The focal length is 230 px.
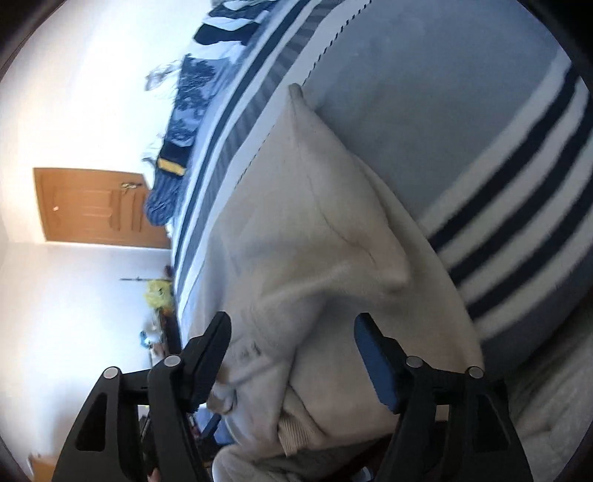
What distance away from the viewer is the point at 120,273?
194.7 centimetres

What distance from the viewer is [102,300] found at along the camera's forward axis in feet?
5.450

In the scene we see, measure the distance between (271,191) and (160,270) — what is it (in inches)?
99.84

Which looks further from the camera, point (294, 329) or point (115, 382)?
point (294, 329)

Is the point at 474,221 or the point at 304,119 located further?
the point at 304,119

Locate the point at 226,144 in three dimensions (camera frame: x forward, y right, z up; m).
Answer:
(0.422, -0.138, 0.232)

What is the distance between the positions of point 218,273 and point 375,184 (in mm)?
214

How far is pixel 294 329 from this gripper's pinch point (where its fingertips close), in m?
0.045

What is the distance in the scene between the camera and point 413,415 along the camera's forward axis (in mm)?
47

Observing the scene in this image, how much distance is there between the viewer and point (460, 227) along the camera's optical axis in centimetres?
10.2

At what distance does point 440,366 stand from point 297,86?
28.9 centimetres

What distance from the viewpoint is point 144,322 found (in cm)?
180.7

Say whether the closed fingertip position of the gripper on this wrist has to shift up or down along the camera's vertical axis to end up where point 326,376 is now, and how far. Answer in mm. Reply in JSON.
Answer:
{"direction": "down", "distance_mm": 64}

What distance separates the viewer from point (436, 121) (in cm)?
10.7

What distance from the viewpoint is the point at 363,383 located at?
144 millimetres

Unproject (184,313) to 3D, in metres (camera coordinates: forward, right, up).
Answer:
(0.677, -0.357, -0.189)

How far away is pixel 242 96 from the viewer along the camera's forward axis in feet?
1.297

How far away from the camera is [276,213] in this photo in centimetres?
19.8

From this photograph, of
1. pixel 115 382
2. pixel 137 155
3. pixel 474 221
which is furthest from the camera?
pixel 137 155

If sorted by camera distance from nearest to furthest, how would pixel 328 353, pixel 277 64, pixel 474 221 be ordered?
pixel 474 221
pixel 328 353
pixel 277 64

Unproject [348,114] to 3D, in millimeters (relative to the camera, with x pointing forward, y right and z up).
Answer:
(166, 49, 123)

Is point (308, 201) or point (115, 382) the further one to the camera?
point (308, 201)

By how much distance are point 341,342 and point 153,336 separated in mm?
1953

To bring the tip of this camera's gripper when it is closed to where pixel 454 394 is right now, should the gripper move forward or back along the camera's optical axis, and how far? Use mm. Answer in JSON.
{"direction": "back", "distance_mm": 74}

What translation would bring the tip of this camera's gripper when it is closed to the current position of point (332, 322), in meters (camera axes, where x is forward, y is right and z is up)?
(0.043, 0.030, -0.015)

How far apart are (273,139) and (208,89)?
71.0 centimetres

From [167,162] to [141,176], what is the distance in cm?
120.5
